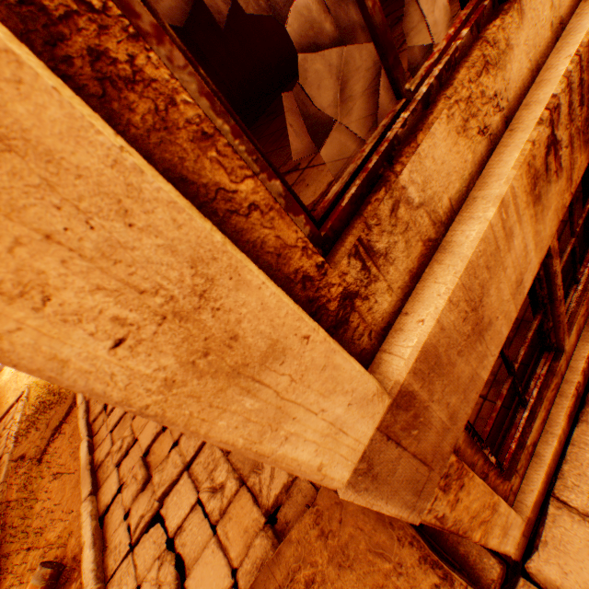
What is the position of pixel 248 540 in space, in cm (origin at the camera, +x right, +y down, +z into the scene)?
(-71, 376, 449)

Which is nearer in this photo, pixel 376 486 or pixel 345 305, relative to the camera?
pixel 345 305

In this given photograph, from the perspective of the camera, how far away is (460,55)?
1.11m

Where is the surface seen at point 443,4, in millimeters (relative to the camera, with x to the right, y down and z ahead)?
(1567, -3062, 3105)

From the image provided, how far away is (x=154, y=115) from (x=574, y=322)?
397 cm

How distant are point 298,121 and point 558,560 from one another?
540cm

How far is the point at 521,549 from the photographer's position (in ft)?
9.34

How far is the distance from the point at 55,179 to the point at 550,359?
12.6 feet

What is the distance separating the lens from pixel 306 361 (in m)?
0.68

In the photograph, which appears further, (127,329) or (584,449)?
(584,449)

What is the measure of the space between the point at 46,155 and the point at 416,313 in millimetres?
1032

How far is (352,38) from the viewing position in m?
4.95

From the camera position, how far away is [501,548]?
7.56 ft

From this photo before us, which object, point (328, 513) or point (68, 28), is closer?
point (68, 28)

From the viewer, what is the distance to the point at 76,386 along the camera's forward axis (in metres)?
0.43

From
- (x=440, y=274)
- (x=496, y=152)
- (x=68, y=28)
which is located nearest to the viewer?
(x=68, y=28)

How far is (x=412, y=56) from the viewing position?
2.74 meters

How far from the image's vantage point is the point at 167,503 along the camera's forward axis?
5910 millimetres

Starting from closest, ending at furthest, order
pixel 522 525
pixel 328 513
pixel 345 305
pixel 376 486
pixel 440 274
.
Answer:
pixel 345 305
pixel 376 486
pixel 440 274
pixel 522 525
pixel 328 513

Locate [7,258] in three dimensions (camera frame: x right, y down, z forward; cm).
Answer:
(-35, -4, 35)

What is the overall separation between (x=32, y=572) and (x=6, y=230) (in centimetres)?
1254

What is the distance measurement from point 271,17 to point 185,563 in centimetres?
1261

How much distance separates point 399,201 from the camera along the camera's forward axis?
96 cm
